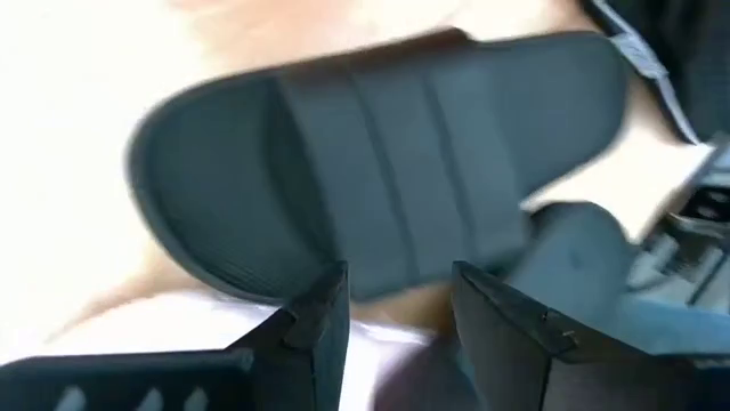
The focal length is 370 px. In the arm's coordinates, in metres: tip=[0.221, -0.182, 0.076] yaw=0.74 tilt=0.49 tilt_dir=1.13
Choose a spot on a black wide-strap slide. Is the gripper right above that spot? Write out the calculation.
Black wide-strap slide: pixel (363, 158)
Spot straight below the gripper: (358, 248)
Offset right in the picture ≈ 0.001 m
Offset up in the picture ≈ 0.033 m
Picture right, in the arm's axes = (cos(yaw), sin(yaw)) = (cos(0.74), sin(0.74)) = (0.738, 0.674)
Picture up, in the arm's axes = (-sin(yaw), cos(yaw)) = (-0.674, 0.738)
Move = offset right · picture right + offset up · picture up = 0.001 · (0.738, 0.674) + 0.033 · (-0.674, 0.738) = (-0.022, 0.025) m
New position = tip + move = (0.221, -0.182) + (-0.022, 0.025) = (0.199, -0.157) m
Distance to move = √((-0.022)² + 0.025²) = 0.033 m
Lined up (within 0.02 m)? 0.033 ≥ 0.02, so no
